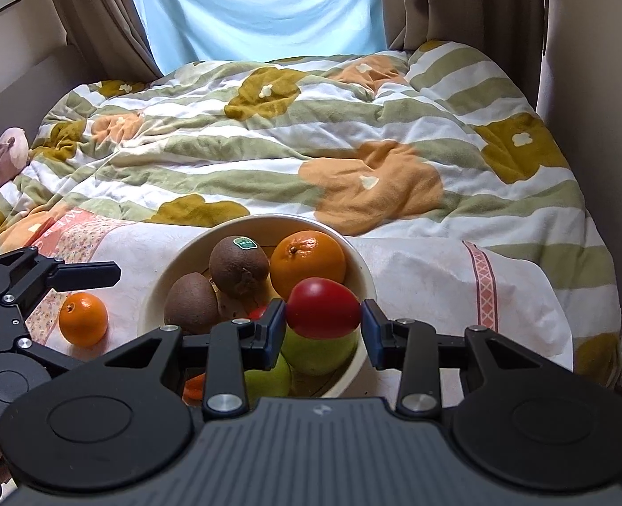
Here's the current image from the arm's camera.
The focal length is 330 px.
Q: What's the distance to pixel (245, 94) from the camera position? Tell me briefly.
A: The camera is separated from pixel (245, 94) by 87.4 centimeters.
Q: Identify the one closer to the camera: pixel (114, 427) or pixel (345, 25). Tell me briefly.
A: Of pixel (114, 427) and pixel (345, 25), the camera is closer to pixel (114, 427).
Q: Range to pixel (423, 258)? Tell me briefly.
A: Pixel (423, 258) lies at roughly 28.4 centimeters from the camera.
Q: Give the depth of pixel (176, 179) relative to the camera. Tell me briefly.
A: From the lens, pixel (176, 179) is about 75.3 centimeters away.
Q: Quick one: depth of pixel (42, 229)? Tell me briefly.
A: Relative to the camera, pixel (42, 229) sits at a depth of 41.6 centimeters.
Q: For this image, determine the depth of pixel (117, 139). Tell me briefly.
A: From the viewpoint of this photo, pixel (117, 139) is 90.4 centimeters away.
